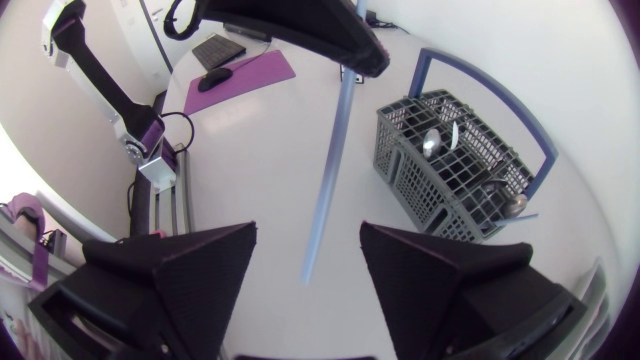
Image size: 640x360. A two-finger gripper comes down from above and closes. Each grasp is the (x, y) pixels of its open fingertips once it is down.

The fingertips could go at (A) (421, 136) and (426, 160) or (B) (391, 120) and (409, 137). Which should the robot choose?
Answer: A

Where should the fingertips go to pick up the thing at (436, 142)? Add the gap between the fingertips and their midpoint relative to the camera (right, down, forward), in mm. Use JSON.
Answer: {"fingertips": [[424, 134], [441, 161]], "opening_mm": 44, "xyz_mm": [141, -24, 236]}

